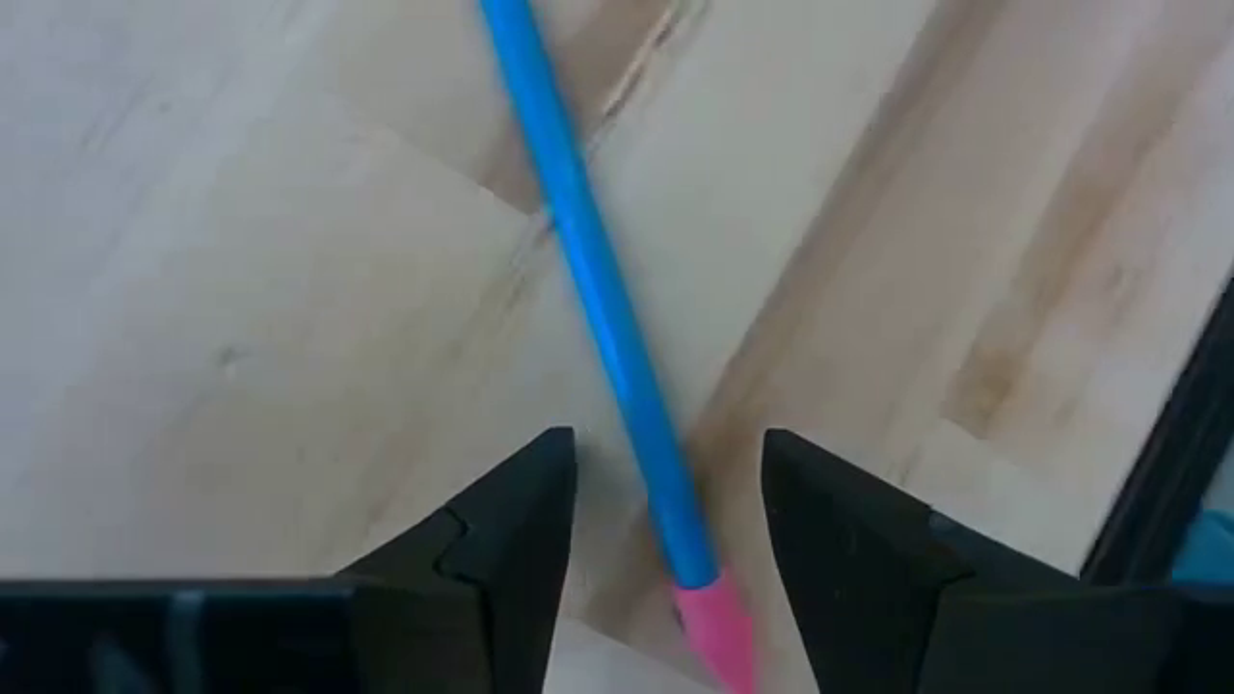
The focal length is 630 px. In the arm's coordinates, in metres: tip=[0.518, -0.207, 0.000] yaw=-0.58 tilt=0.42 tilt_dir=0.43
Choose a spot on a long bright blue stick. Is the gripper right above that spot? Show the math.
Long bright blue stick: at (577, 213)
Where the gripper would land: (679, 461)
Error right in the image ≈ -0.019 m
Error up in the image ≈ 0.043 m
Image right, in the arm's axes = (cos(yaw), sin(yaw)) = (cos(-0.58), sin(-0.58)) = (0.836, -0.548)
Image up, in the arm's axes = (-sin(yaw), cos(yaw)) = (0.548, 0.836)
Move = error right × image right + error up × image up = -0.019 × (0.836, -0.548) + 0.043 × (0.548, 0.836) = (0.008, 0.046) m
Goal = tip + move = (0.518, -0.207) + (0.008, 0.046) = (0.526, -0.161) m
Length of the move = √(0.008² + 0.046²) = 0.047 m
Lined up (within 0.02 m)? 0.047 ≥ 0.02, so no
